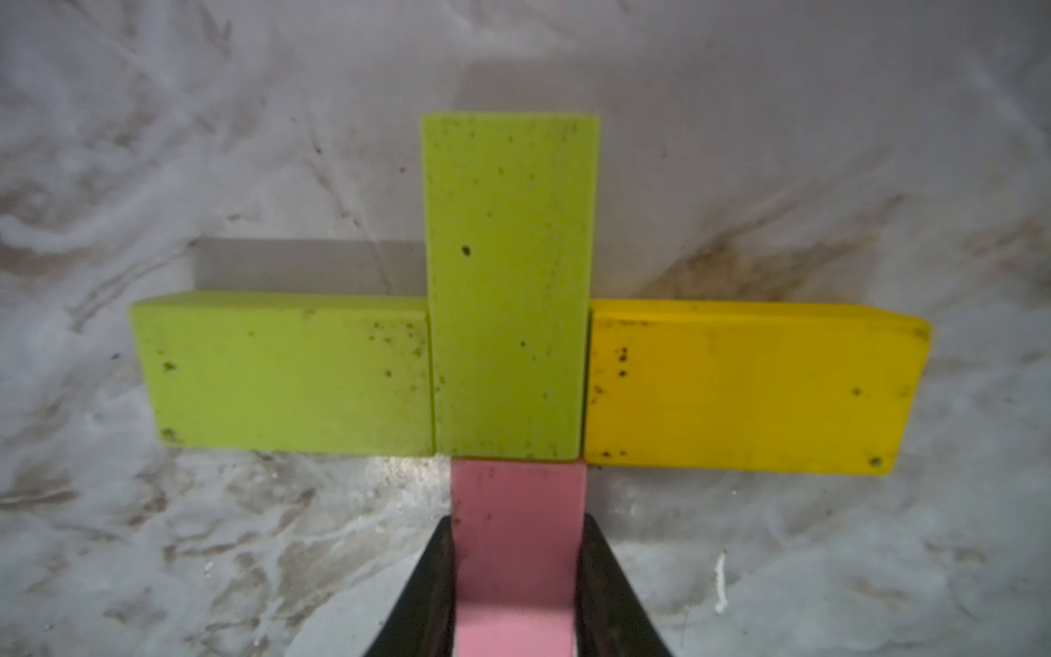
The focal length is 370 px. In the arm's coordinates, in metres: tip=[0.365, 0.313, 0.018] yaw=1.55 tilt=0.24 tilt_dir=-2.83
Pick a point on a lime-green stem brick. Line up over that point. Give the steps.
Lime-green stem brick: pixel (508, 284)
Spot straight below the gripper: (520, 535)
Error right in the image ≈ -0.002 m
Error up in the image ≈ 0.063 m
Image right, in the arm's axes = (cos(yaw), sin(yaw)) = (cos(1.55), sin(1.55)) = (0.021, 1.000)
Image up, in the arm's axes = (-sin(yaw), cos(yaw)) = (-1.000, 0.021)
Move = error right · image right + error up · image up = -0.002 · (0.021, 1.000) + 0.063 · (-1.000, 0.021) = (-0.063, -0.001) m
New position = tip + move = (0.365, 0.313) + (-0.063, -0.001) = (0.302, 0.312) m
Distance to move = √((-0.063)² + (-0.001)²) = 0.063 m
Already lined up (within 0.02 m)? 0.063 ≥ 0.02, so no
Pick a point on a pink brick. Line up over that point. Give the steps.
Pink brick: pixel (515, 569)
Spot straight below the gripper: (520, 535)
Error right in the image ≈ 0.000 m
Error up in the image ≈ 0.004 m
Image right, in the arm's axes = (cos(yaw), sin(yaw)) = (cos(1.55), sin(1.55)) = (0.021, 1.000)
Image up, in the arm's axes = (-sin(yaw), cos(yaw)) = (-1.000, 0.021)
Move = error right · image right + error up · image up = 0.000 · (0.021, 1.000) + 0.004 · (-1.000, 0.021) = (-0.004, 0.000) m
New position = tip + move = (0.365, 0.313) + (-0.004, 0.000) = (0.361, 0.313) m
Distance to move = √((-0.004)² + 0.000²) = 0.004 m
Already lined up (within 0.02 m)? 0.004 < 0.02, so yes
